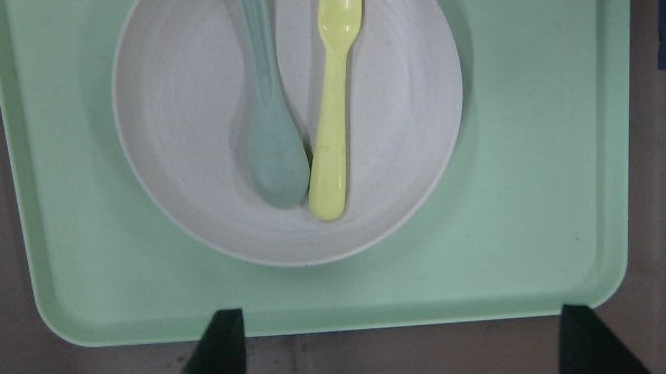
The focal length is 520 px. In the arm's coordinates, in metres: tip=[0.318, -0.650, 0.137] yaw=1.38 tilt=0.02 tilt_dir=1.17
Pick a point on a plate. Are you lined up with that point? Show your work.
Plate: at (183, 81)
Going straight down, the gripper lands at: (375, 197)
Offset right in the image: about -0.113 m
Offset up in the image: about 0.076 m
Image right, in the arm's axes = (cos(yaw), sin(yaw)) = (cos(1.38), sin(1.38)) = (0.190, 0.982)
Image up, in the arm's axes = (-sin(yaw), cos(yaw)) = (-0.982, 0.190)
Move = offset right * image right + offset up * image up = -0.113 * (0.190, 0.982) + 0.076 * (-0.982, 0.190) = (-0.096, -0.097) m
Goal = tip + move = (0.318, -0.650) + (-0.096, -0.097) = (0.222, -0.747) m
Length of the move = sqrt((-0.096)^2 + (-0.097)^2) = 0.136 m
Lined up (within 0.02 m)? 0.136 >= 0.02, so no
